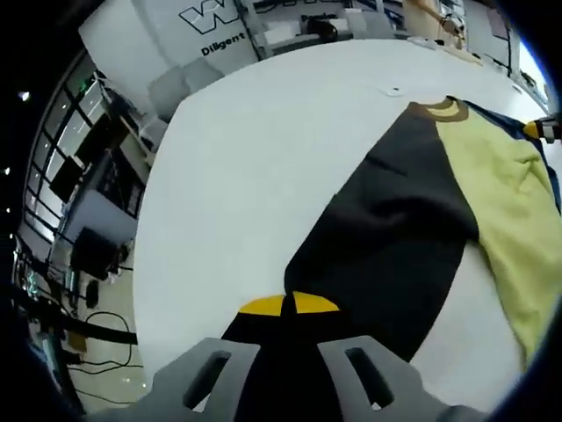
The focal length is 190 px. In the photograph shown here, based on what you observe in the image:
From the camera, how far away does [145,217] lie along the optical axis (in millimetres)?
236

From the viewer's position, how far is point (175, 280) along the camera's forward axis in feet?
0.527

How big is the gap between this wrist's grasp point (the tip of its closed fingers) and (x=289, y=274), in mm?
8

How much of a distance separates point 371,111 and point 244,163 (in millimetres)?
185

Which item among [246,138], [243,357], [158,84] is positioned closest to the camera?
[243,357]

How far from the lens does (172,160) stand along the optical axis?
29.8 centimetres

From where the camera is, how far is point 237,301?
0.438 feet

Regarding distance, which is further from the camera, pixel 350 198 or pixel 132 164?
pixel 132 164

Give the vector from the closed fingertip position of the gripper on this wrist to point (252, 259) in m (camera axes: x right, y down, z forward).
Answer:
(-0.024, -0.010, 0.025)

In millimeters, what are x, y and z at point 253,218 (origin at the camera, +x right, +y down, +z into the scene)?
(-29, 7, 171)

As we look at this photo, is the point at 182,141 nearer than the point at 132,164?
Yes

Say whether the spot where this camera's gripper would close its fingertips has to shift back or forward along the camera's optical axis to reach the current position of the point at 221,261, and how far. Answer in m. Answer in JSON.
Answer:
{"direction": "forward", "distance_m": 0.033}

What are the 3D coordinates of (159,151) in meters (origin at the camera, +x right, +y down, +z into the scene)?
(-0.302, -0.142, 0.358)

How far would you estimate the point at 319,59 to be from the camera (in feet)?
1.345

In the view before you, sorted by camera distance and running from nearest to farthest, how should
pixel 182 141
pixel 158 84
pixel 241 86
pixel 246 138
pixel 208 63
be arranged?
pixel 246 138, pixel 182 141, pixel 241 86, pixel 158 84, pixel 208 63

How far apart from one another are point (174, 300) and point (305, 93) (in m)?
0.358

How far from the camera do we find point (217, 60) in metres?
1.536

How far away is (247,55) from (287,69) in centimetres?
195.1

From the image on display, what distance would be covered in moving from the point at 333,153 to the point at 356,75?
10.19 inches

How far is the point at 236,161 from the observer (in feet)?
0.741

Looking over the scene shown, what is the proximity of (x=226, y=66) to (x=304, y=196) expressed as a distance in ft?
7.701

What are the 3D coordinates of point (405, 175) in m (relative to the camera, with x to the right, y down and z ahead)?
(0.102, -0.030, 0.132)

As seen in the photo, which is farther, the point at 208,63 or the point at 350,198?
the point at 208,63

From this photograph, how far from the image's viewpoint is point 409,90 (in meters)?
0.221

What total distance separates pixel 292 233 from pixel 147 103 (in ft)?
6.994

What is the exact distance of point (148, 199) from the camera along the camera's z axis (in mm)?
259

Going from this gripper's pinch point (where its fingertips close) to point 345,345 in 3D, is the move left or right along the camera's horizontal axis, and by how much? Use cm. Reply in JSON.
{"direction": "right", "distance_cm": 2.6}
